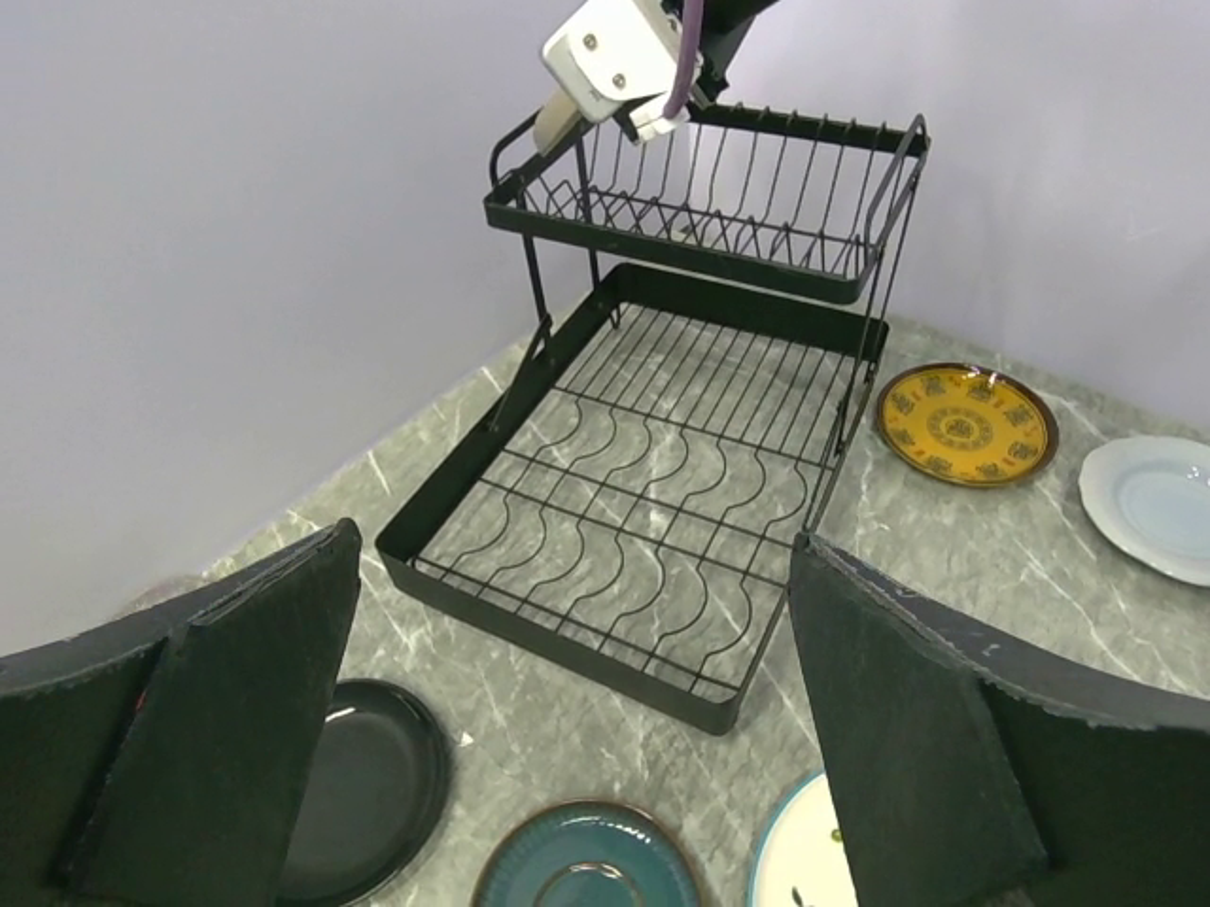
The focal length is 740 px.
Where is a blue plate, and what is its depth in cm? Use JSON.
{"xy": [602, 855], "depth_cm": 45.3}
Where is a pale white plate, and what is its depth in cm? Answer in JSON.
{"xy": [1144, 486], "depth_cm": 59.9}
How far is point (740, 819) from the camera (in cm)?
46.7
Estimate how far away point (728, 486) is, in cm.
63.9
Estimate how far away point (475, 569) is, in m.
0.603
